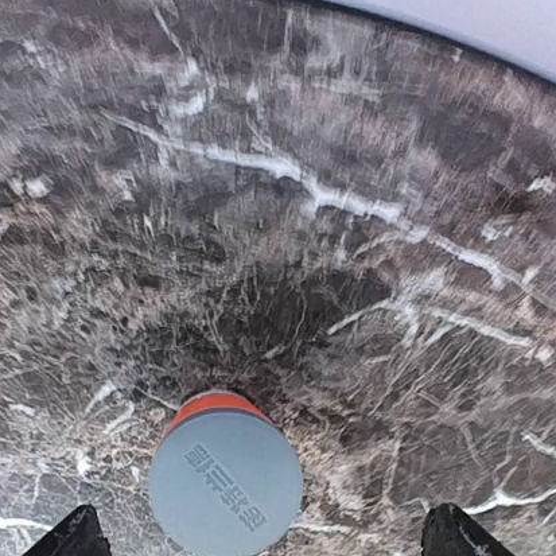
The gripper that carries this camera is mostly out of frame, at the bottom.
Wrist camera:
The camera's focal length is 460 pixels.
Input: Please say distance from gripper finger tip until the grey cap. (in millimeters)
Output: 49 millimetres.
